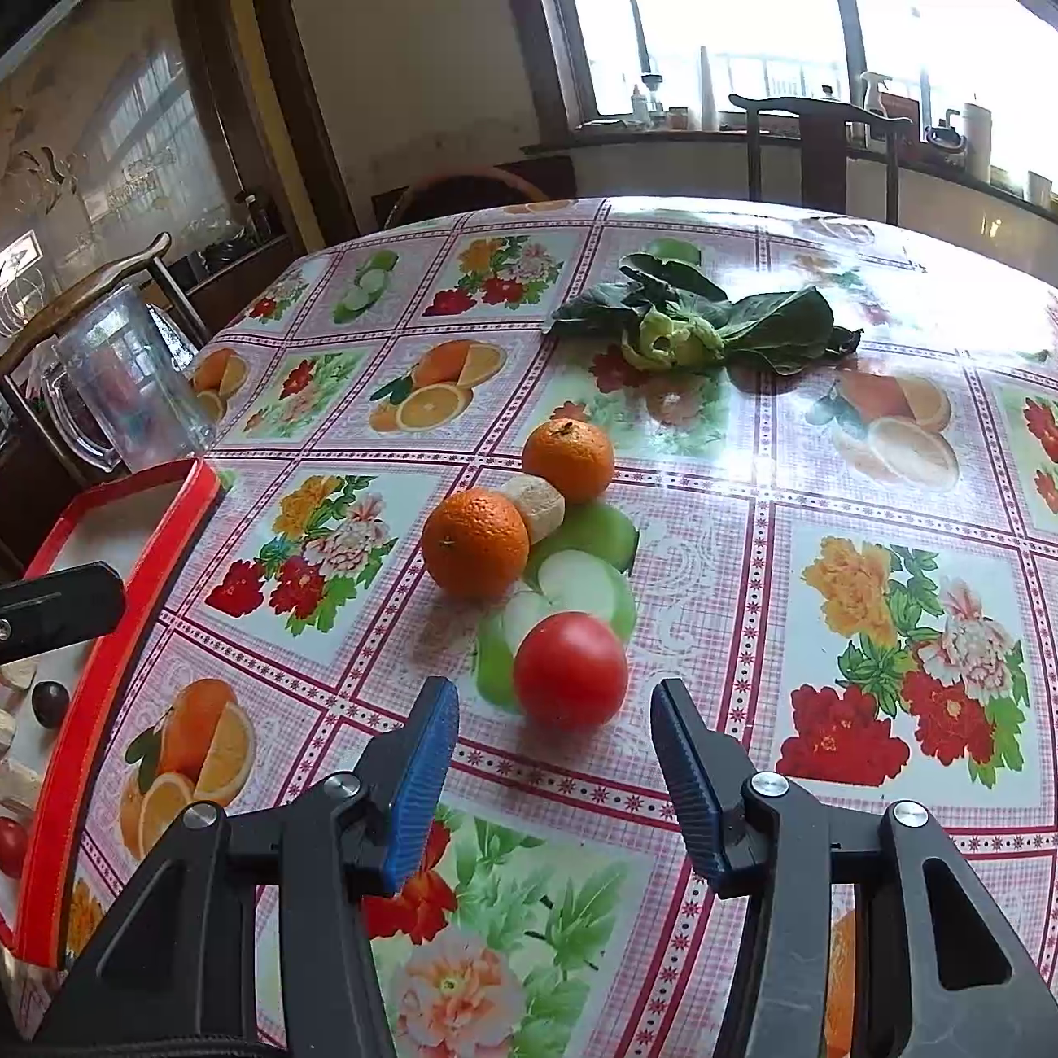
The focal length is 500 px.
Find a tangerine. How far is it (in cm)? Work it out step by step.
Location: (473, 538)
Endpoints: (474, 487), (474, 598)
Size in the image = 598 - 487 = 111 px
Physical size ~ 3.6 cm
Distance from the camera = focal length * physical size / size in the image = 500 * 3.6 / 111 = 16.2 cm
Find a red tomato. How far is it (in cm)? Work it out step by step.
Location: (568, 674)
Endpoints: (570, 612), (570, 728)
Size in the image = 728 - 612 = 116 px
Physical size ~ 3.1 cm
Distance from the camera = focal length * physical size / size in the image = 500 * 3.1 / 116 = 13.4 cm
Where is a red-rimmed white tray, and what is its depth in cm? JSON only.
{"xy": [138, 523], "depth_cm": 25.6}
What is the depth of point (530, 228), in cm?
33.4
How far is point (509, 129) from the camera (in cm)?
113.3
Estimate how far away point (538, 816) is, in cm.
12.3
